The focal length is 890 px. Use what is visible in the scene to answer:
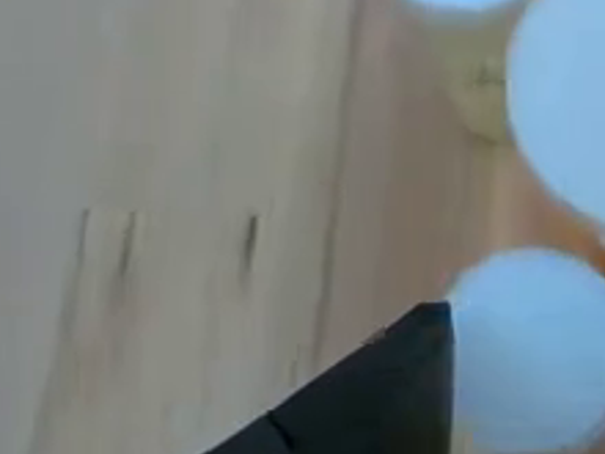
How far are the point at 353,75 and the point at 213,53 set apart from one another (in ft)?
0.107

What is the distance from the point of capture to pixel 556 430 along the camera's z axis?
0.107 m

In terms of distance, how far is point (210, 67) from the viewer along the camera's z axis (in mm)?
208

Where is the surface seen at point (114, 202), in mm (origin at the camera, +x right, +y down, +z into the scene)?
(-38, -6, 205)

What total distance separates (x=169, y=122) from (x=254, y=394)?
0.063 metres

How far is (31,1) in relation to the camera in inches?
8.86

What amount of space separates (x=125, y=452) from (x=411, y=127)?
3.39 inches

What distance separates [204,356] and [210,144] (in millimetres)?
46

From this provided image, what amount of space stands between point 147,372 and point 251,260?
30 millimetres

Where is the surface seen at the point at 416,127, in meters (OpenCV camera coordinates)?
(0.024, -0.021, 0.190)

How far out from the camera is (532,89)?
0.381 ft

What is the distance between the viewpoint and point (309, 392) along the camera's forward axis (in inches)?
3.24

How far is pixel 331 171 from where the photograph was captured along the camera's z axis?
0.633 ft

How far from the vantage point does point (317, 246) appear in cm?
18.9

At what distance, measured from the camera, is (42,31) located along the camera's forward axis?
0.727ft

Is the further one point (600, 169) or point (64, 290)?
point (64, 290)

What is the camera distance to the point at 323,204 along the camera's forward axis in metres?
0.192

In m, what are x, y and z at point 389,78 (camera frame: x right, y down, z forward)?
(0.019, -0.032, 0.195)

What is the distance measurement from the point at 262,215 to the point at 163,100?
1.44 inches

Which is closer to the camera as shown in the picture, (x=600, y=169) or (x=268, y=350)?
(x=600, y=169)
